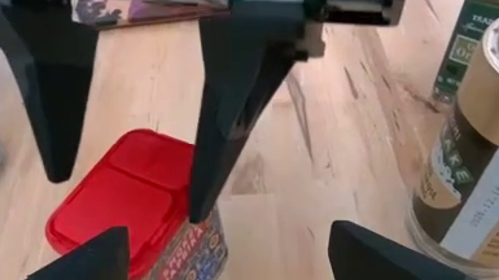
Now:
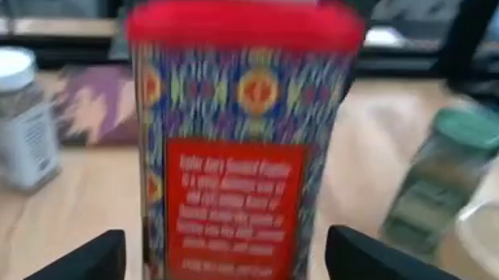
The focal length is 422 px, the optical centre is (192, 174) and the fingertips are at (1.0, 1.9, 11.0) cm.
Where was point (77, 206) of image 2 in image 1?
[106, 85]
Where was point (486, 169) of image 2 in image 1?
out of view
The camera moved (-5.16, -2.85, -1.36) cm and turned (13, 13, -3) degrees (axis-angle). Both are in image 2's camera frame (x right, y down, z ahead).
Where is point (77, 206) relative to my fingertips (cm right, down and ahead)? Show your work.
In image 1: (106, 85)
Lens distortion: small
Without the rotation = (106, 85) rotated by (-13, -13, 3) degrees = (5, 172)
Disparity in x = 5 − 77 = -72 px
Pixels from centre = 5 − 192 = -187 px
Depth = (focal length × move right − pixels from centre × move ahead) / disparity = (422 × (-5.16) − (-187) × (-1.36)) / (-72) = (-2177.52 − 254.32) / (-72) = -2431.84 / (-72) = 33.8 cm
Right of the camera = (x − centre x) × depth / focal length = (77 − 192) × 33.8 / 422 = -9.2 cm
Down from the camera = (y − centre y) × depth / focal length = (206 − 174) × 33.8 / 422 = 2.6 cm
From the fingertips = (right, down, depth) − fingertips = (-9.2, 2.6, 33.8) − (1.0, 1.9, 11.0) = (-10.2, 0.7, 22.8) cm
Would the fingertips close on that exact spot? no
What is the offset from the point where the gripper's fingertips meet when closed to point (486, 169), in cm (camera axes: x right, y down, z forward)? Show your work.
In image 1: out of view, so can't triangulate
Depth by eye ≈ 26.3 cm
Right of the camera ≈ 18.6 cm
Down from the camera ≈ -0.3 cm
From the fingertips = (right, down, depth) − fingertips = (18.6, -0.3, 26.3) − (1.0, 1.9, 11.0) = (17.6, -2.2, 15.3) cm
Would the fingertips close on that exact spot? no
